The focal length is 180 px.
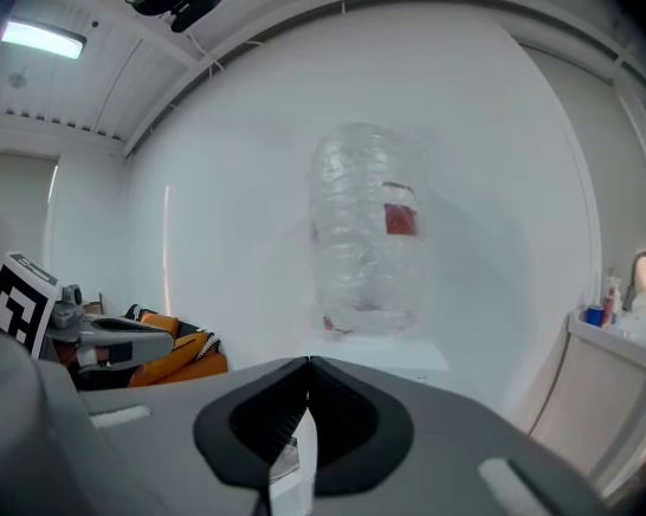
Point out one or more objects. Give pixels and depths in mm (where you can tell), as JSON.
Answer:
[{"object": "sink counter", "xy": [633, 329]}, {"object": "bottle", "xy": [369, 246], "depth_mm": 348}]

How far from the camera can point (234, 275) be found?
0.846m

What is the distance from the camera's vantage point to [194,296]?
96.8cm

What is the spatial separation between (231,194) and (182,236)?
53.2 cm

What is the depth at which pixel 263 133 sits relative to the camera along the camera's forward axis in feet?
2.656

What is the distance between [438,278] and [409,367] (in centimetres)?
38.6

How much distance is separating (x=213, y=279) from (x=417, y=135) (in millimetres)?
1190

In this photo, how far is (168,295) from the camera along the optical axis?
108.9 centimetres

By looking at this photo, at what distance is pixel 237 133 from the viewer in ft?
2.874

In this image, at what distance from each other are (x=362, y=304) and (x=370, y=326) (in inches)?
2.09

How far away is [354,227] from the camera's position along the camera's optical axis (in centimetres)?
35.5

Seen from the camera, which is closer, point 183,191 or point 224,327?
point 224,327

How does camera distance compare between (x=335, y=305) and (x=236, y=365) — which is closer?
(x=335, y=305)

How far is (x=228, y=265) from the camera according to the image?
86.2 cm

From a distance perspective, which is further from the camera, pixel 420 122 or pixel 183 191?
pixel 183 191

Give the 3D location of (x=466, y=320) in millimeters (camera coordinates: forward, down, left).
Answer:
(513, 206, -505)

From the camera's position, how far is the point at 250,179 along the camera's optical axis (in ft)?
2.708

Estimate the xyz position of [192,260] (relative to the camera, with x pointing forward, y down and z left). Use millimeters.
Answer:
(978, 8, 837)
